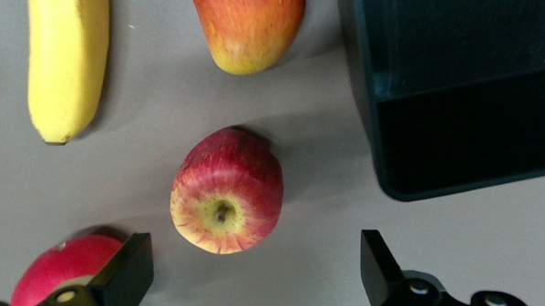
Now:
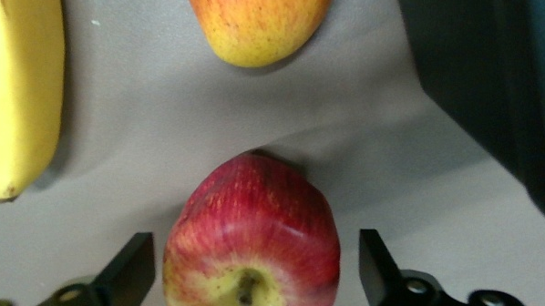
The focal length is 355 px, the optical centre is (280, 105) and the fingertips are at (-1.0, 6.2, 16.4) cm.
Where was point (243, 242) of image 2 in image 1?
[223, 182]
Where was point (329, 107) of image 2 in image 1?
[289, 102]
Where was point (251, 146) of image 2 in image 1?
[233, 123]
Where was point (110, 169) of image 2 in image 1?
[131, 129]
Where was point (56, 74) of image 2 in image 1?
[102, 61]
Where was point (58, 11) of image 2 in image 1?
[107, 17]
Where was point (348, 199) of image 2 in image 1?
[297, 166]
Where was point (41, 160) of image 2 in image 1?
[87, 119]
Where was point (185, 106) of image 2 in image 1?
[189, 91]
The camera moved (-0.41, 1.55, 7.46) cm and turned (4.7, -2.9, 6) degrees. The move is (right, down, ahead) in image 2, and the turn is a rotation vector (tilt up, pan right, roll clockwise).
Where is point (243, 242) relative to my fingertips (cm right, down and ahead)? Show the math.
Same point in image 1: (223, 182)
Lens distortion: small
With the camera's turn undone = (223, 182) rotated by (-4.7, 2.9, -6) degrees = (250, 217)
Parallax in y = 217 - 242 = -25 px
Pixels from centre = 217 - 105 = 112 px
Depth = (focal length * move down - pixels from centre * move ahead) / parallax = (355 * 1.55 - 112 * 7.46) / (-25) = (550.25 - 835.52) / (-25) = -285.27 / (-25) = 11.4 cm
Right of the camera = (x - centre x) * depth / focal length = (243 - 280) * 11.4 / 355 = -1.2 cm
Down from the camera = (y - centre y) * depth / focal length = (242 - 105) * 11.4 / 355 = 4.4 cm
From the fingertips = (right, down, depth) - fingertips = (-1.2, 4.4, 11.4) - (-1.0, 6.2, 16.4) = (-0.2, -1.8, -5.0) cm
Between the fingers? no
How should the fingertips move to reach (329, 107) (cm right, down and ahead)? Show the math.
Same point in image 1: (289, 102)
Lens distortion: small
With the camera's turn undone = (289, 102) rotated by (-4.7, 2.9, -6) degrees = (308, 129)
Parallax in y = 129 - 107 = 22 px
Pixels from centre = 129 - 105 = 24 px
Depth = (focal length * move down - pixels from centre * move ahead) / parallax = (355 * 1.55 - 24 * 7.46) / 22 = (550.25 - 179.04) / 22 = 371.21 / 22 = 16.9 cm
Right of the camera = (x - centre x) * depth / focal length = (329 - 280) * 16.9 / 355 = 2.3 cm
Down from the camera = (y - centre y) * depth / focal length = (107 - 105) * 16.9 / 355 = 0.1 cm
From the fingertips = (right, down, depth) - fingertips = (2.3, 0.1, 16.9) - (-1.0, 6.2, 16.4) = (3.3, -6.1, 0.5) cm
Between the fingers? no
